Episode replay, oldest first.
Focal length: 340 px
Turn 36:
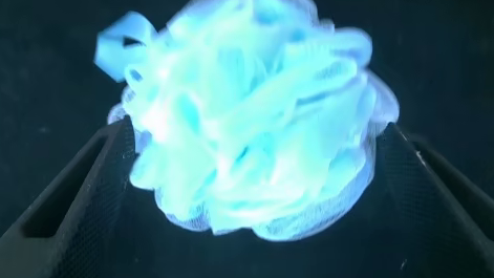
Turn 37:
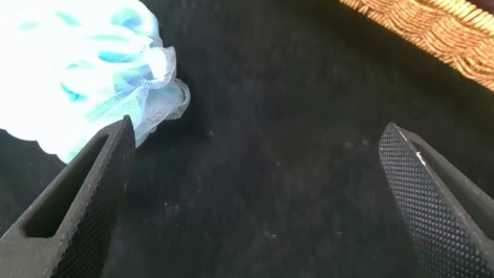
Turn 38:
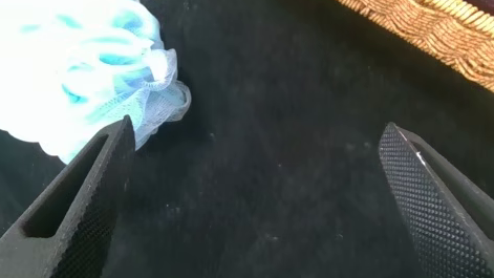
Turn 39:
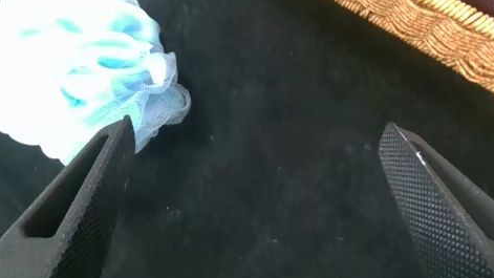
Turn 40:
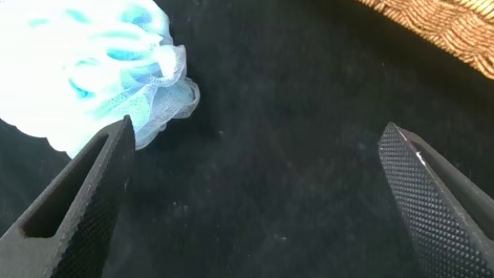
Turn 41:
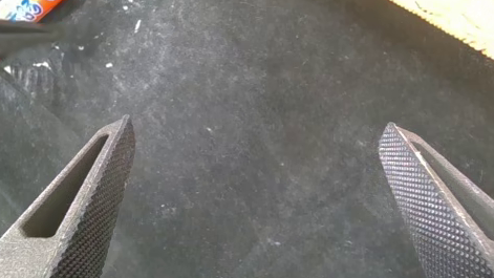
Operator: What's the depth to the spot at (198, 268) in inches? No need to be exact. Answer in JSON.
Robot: {"result_in": 10}
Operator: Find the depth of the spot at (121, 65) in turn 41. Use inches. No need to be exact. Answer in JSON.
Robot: {"result_in": 11}
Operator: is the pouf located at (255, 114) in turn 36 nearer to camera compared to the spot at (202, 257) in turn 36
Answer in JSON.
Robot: {"result": true}
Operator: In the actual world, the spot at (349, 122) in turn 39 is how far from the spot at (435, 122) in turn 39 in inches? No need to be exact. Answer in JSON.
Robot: {"result_in": 2}
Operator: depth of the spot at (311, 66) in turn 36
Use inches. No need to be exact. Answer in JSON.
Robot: {"result_in": 6}
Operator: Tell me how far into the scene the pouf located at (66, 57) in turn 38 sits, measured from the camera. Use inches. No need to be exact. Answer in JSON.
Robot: {"result_in": 8}
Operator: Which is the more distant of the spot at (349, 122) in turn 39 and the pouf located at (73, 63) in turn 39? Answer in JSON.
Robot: {"result": "spot at (349, 122) in turn 39"}
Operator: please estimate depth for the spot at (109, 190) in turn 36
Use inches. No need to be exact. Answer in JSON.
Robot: {"result_in": 4}
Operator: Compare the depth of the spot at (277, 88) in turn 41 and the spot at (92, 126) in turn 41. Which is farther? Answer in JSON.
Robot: {"result": "spot at (92, 126) in turn 41"}
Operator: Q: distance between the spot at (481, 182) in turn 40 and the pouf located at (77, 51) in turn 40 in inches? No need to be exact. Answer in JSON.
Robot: {"result_in": 11}
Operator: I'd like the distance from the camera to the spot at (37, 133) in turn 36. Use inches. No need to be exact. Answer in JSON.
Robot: {"result_in": 9}
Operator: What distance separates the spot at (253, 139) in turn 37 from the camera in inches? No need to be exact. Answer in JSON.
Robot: {"result_in": 11}
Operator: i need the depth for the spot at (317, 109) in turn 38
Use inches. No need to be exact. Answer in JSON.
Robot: {"result_in": 10}
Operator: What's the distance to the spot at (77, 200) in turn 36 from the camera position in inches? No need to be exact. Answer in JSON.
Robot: {"result_in": 3}
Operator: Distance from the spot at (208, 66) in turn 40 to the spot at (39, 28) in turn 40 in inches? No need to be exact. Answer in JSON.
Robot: {"result_in": 5}
